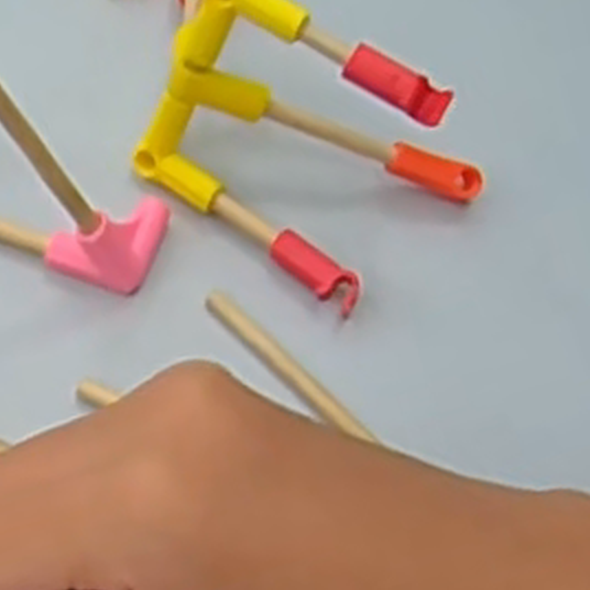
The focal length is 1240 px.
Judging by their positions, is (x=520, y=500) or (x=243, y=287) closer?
(x=520, y=500)

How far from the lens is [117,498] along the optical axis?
8.25 inches

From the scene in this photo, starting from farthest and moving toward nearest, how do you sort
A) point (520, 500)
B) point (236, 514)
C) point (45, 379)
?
point (45, 379)
point (520, 500)
point (236, 514)

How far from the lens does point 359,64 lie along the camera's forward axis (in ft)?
0.952

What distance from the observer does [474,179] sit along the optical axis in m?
0.337

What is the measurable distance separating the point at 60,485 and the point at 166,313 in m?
0.098

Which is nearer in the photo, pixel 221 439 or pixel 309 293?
pixel 221 439

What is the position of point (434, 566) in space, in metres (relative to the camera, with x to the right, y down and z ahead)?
(0.024, 0.047, 0.223)

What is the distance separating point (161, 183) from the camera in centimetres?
32.1

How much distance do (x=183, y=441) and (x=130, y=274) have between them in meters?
0.101

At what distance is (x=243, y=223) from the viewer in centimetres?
31.9

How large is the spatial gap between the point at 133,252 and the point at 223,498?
110 mm

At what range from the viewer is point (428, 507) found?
23.4cm

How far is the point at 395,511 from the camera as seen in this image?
22.8cm

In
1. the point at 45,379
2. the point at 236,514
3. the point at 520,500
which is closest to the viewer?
the point at 236,514

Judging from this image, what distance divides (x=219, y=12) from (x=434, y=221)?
86 mm

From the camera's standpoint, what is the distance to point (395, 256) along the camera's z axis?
0.331 metres

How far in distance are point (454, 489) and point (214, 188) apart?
110 millimetres

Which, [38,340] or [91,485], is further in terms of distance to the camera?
[38,340]

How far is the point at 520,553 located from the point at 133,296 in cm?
12.2

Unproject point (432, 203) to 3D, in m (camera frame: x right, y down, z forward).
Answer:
(0.037, -0.025, 0.339)

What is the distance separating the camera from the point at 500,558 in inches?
9.06

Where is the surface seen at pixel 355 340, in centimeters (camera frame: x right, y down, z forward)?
(1.5, 1.1, 31.7)
